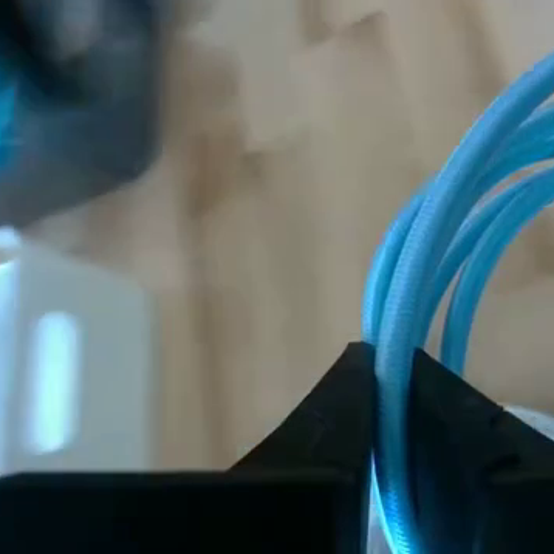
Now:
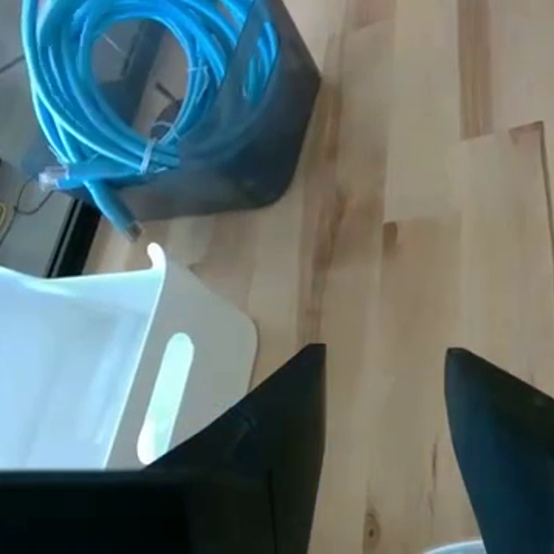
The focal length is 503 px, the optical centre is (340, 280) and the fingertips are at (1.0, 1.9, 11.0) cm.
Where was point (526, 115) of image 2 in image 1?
[363, 9]
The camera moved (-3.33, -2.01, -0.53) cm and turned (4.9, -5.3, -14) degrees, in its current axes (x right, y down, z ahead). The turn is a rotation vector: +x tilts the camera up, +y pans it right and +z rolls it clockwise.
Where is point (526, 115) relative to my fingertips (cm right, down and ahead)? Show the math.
Same point in image 1: (363, 9)
Lens distortion: small
Without the rotation = (363, 9) rotated by (-4.9, 5.3, 14) degrees = (466, 77)
Disparity in x = 466 − 526 = -60 px
Pixels from centre = 466 − 340 = 126 px
Depth = (focal length × move right − pixels from centre × move ahead) / disparity = (503 × (-3.33) − 126 × (-0.53)) / (-60) = (-1674.99 − (-66.78)) / (-60) = -1608.21 / (-60) = 26.8 cm
Right of the camera = (x − centre x) × depth / focal length = (526 − 340) × 26.8 / 503 = 9.9 cm
Down from the camera = (y − centre y) × depth / focal length = (115 − 280) × 26.8 / 503 = -8.8 cm
Offset = (right, down, depth) − fingertips = (9.9, -8.8, 26.8) − (1.0, 1.9, 11.0) = (8.9, -10.7, 15.8) cm
Between the fingers? no
